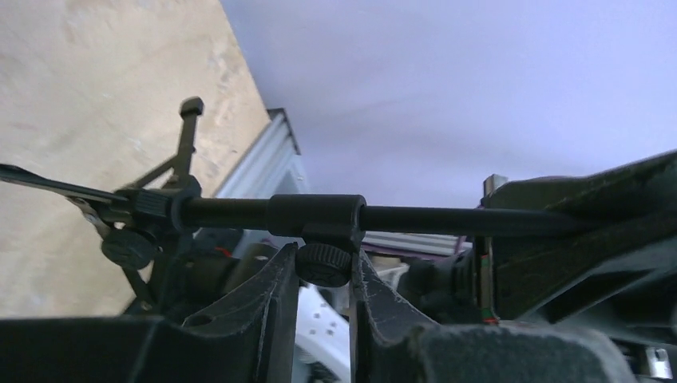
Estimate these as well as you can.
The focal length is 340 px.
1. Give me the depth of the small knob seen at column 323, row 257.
4.9 in from the camera.
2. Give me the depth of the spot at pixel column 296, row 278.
5.0 in from the camera.
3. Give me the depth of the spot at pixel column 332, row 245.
5.1 in from the camera.
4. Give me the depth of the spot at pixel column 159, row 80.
14.7 in from the camera.
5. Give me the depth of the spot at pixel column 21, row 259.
10.8 in from the camera.
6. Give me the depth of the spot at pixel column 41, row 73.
10.8 in from the camera.
